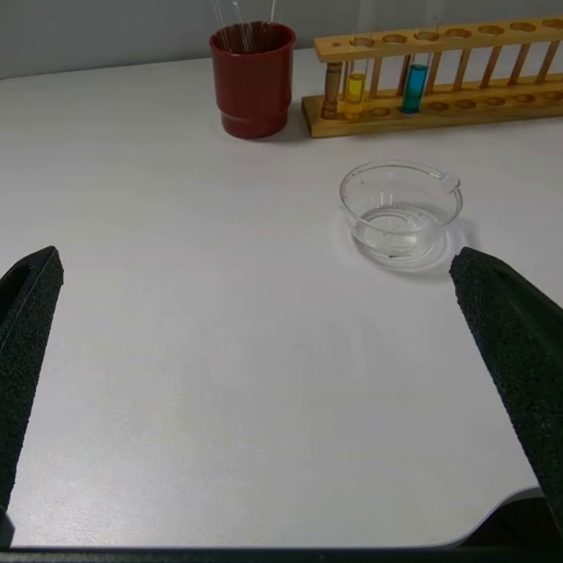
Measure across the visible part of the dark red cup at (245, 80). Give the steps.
Physical span ≈ 7.2 cm
Edge pixels: (215, 84), (291, 75)
Apparent span = sqrt((291 - 215)^2 + (84 - 75)^2) = 77 px
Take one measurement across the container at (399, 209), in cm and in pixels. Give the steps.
Physical span ≈ 8.9 cm
Edge pixels: (340, 200), (450, 228)
Apparent span = sqrt((450 - 340)^2 + (228 - 200)^2) = 114 px
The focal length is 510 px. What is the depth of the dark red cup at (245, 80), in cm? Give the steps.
Distance = focal length * physical span / apparent span = 510 * 7.2 / 77 = 47.7 cm
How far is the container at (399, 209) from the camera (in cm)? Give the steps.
Distance = focal length * physical span / apparent span = 510 * 8.9 / 114 = 39.8 cm
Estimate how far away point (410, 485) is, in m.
0.267
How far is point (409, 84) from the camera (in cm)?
48.2
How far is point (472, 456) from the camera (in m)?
0.275
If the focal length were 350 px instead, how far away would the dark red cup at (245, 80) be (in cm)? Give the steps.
Distance = focal length * physical span / apparent span = 350 * 7.2 / 77 = 32.7 cm
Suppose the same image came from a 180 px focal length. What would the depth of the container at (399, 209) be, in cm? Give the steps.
Distance = focal length * physical span / apparent span = 180 * 8.9 / 114 = 14.1 cm
